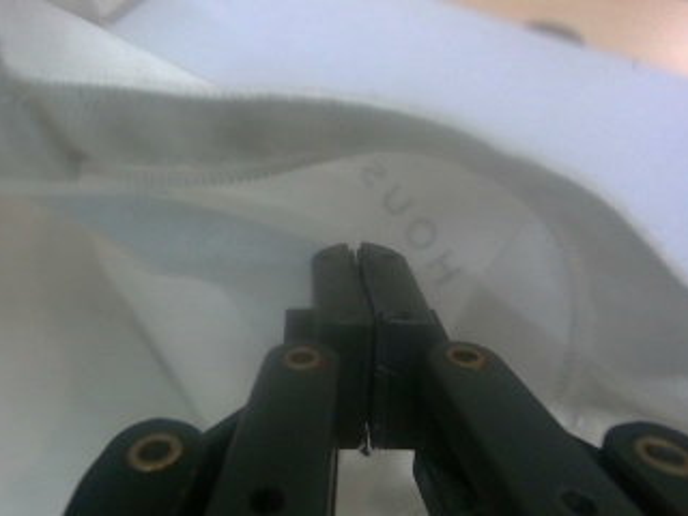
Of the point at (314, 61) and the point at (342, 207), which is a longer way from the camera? the point at (314, 61)
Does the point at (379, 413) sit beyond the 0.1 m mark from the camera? no
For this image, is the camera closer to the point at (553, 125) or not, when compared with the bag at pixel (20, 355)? no
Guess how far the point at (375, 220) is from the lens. approximately 0.200 m
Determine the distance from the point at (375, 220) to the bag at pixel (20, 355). approximately 0.156 m
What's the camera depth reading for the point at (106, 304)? approximately 0.188 m
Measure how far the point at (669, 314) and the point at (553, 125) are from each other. approximately 0.108 m
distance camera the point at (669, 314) approximately 0.185 m
